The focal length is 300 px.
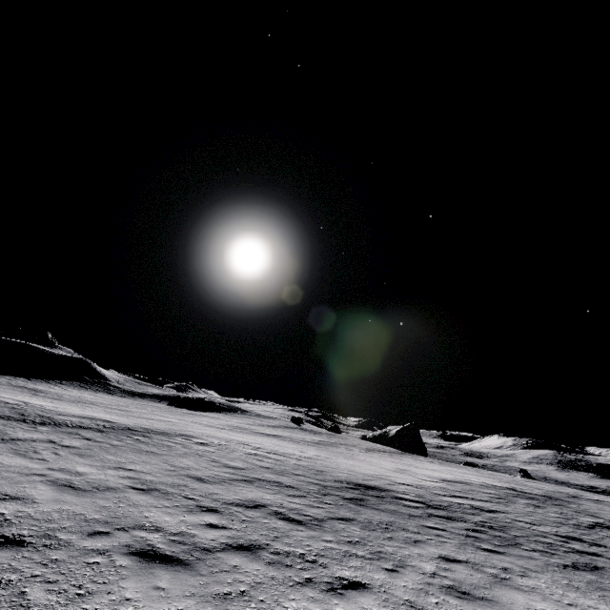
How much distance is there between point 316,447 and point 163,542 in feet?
85.7

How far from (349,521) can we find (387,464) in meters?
19.8

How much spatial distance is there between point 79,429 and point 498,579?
18336 mm

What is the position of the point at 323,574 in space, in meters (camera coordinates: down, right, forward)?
(5.03, 0.35, 5.70)

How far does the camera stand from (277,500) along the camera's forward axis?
9.88 meters

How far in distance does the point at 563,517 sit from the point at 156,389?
76.0 m

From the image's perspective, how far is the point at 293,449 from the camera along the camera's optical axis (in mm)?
24594

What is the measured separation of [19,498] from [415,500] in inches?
556

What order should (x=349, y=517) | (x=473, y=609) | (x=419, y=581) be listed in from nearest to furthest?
1. (x=473, y=609)
2. (x=419, y=581)
3. (x=349, y=517)

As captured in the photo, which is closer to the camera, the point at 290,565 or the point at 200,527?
the point at 290,565

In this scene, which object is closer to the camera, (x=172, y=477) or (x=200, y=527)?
(x=200, y=527)

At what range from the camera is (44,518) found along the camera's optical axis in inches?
232

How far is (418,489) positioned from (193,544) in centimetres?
1511

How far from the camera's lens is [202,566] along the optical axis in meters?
5.21

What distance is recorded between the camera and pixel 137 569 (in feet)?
15.8

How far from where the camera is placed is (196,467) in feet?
40.4

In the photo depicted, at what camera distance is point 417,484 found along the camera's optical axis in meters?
18.7

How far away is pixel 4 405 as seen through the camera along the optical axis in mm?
18938

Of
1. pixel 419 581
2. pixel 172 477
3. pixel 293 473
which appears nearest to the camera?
pixel 419 581

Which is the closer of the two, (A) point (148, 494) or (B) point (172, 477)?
(A) point (148, 494)

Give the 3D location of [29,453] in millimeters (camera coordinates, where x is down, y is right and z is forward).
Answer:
(4829, -8990, 9938)

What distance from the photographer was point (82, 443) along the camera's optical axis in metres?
12.7

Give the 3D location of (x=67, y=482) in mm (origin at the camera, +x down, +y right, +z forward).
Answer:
(4644, -6213, 7969)
